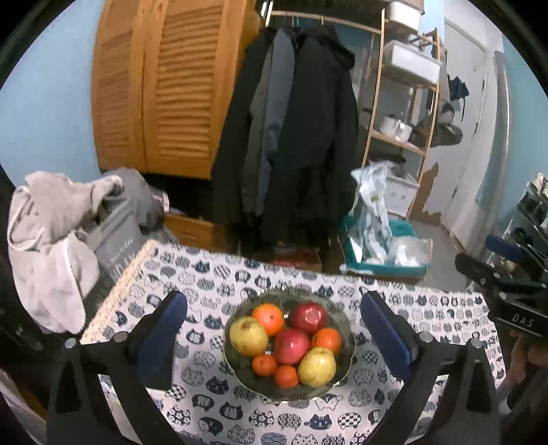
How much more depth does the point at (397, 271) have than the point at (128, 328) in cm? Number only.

27.5

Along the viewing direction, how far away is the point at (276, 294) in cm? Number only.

47.2

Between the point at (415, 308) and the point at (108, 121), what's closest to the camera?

point at (415, 308)

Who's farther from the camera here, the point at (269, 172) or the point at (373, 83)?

point at (373, 83)

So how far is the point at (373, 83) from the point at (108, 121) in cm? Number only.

129.9

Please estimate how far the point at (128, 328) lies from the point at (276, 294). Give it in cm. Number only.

34.9

